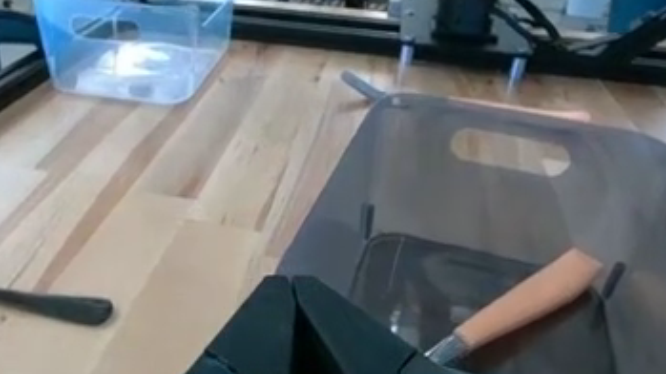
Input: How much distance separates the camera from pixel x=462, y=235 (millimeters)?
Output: 365 millimeters
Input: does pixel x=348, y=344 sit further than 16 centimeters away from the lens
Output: No
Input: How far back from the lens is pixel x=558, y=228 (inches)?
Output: 14.3 inches
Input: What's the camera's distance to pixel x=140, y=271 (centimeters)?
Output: 30.5 centimeters
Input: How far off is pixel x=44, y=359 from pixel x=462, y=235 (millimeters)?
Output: 232 millimeters
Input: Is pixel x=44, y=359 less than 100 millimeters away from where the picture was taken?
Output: No
